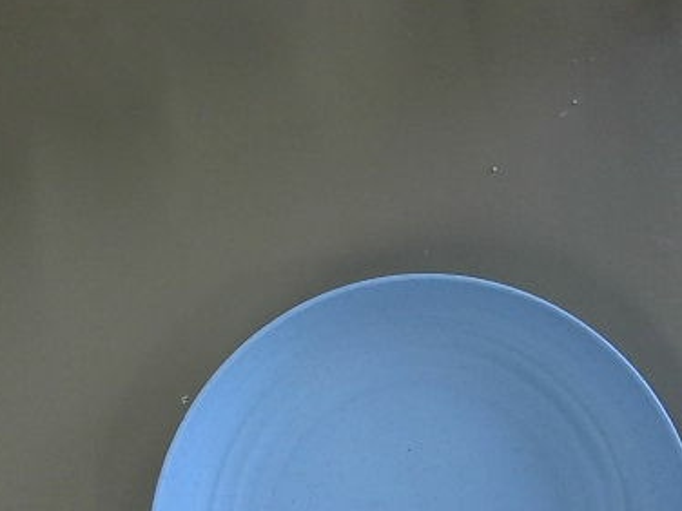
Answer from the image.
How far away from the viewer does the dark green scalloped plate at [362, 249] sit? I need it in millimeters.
Dark green scalloped plate not visible

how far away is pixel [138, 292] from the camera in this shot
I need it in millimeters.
372

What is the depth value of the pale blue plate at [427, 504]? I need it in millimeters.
361

